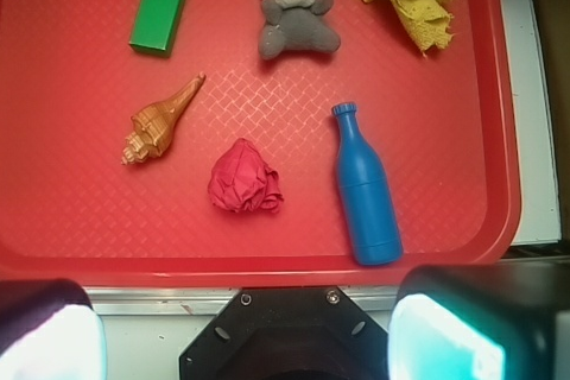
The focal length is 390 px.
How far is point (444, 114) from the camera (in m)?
0.292
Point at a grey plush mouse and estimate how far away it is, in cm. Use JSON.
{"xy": [296, 13], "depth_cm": 27.2}
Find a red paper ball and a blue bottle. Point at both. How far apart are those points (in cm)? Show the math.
Red paper ball: pixel (246, 177), depth ~ 27.3 cm
Blue bottle: pixel (365, 189), depth ~ 26.5 cm
Gap across the image ~ 8.1 cm
Depth gap = 27.3 - 26.5 = 0.8 cm
Distance = sqrt(gap across the image**2 + depth gap**2) = sqrt(8.1**2 + 0.8**2) = 8.1 cm
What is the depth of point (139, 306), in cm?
29.7
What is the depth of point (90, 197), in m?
0.302
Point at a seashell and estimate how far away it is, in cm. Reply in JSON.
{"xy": [160, 121], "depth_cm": 28.7}
